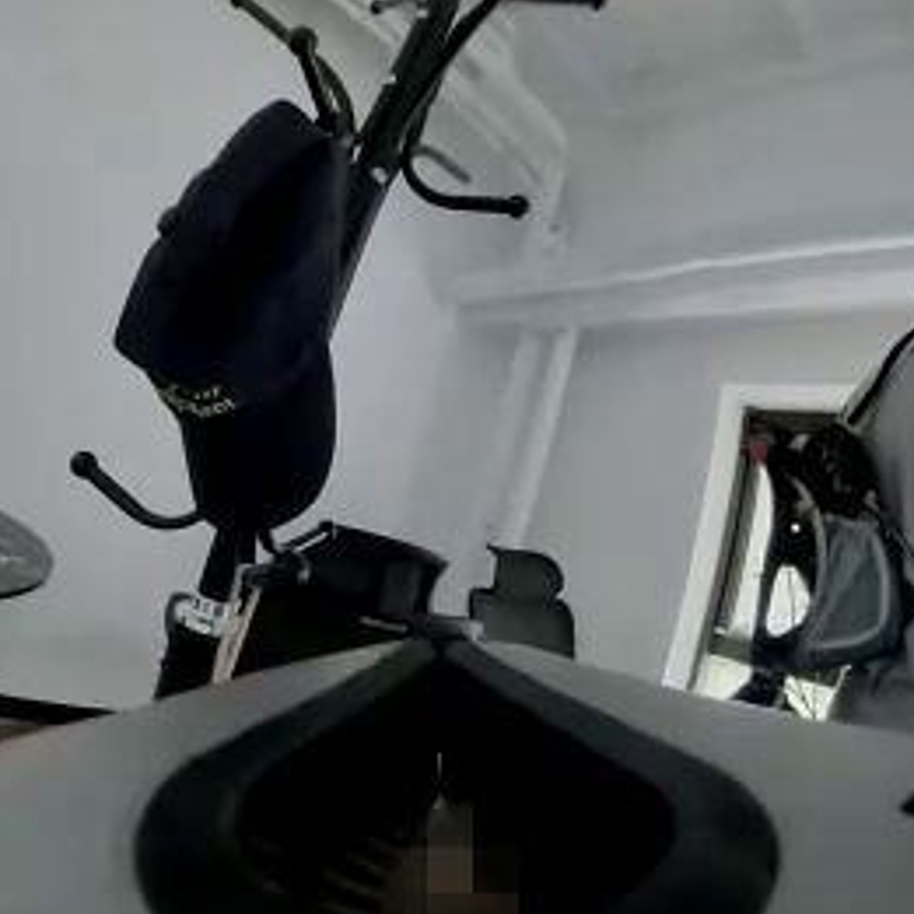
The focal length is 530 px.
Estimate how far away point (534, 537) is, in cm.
206.9
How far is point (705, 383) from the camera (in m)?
1.85
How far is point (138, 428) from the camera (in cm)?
152.8
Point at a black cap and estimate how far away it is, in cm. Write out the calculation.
Location: (232, 309)
Opposite edges: (125, 313), (331, 323)
Size in pixels = √((331 - 125)² + (323 - 313)²) = 206 px
Actual size ≈ 11.7 cm
Depth = focal length · actual size / size in pixels = 530 · 11.7 / 206 = 30.1 cm
